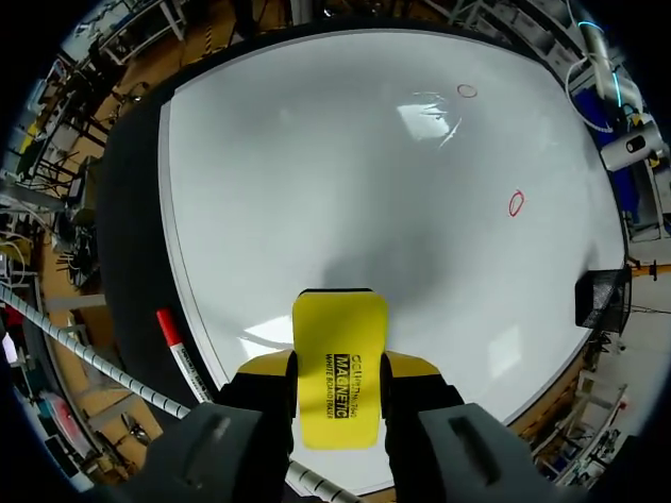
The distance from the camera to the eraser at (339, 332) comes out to 9.8 centimetres.
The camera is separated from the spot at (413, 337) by 17.1 centimetres.
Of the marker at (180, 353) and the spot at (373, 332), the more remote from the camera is the marker at (180, 353).
